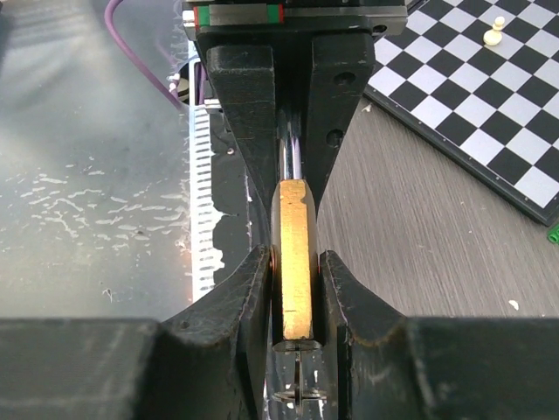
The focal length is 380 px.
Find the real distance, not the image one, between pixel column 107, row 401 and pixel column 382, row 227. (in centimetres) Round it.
39 cm.
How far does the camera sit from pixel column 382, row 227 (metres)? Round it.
0.41 m.
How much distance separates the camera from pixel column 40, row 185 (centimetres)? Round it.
50 cm.
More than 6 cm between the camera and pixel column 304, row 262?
Yep.
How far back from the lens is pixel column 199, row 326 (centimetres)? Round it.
7 cm.
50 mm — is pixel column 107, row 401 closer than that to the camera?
Yep.
